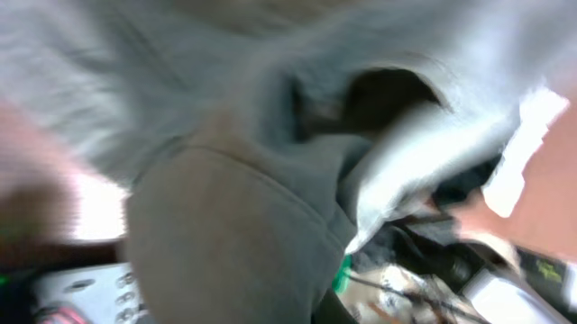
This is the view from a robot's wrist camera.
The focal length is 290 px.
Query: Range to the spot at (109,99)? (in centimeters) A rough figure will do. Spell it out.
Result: Twenty-five centimetres.
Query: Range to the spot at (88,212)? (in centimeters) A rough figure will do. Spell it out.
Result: Twenty-seven centimetres.
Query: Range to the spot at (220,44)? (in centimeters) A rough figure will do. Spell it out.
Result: Twenty-eight centimetres.
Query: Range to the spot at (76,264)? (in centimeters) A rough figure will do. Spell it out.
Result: Twenty-seven centimetres.
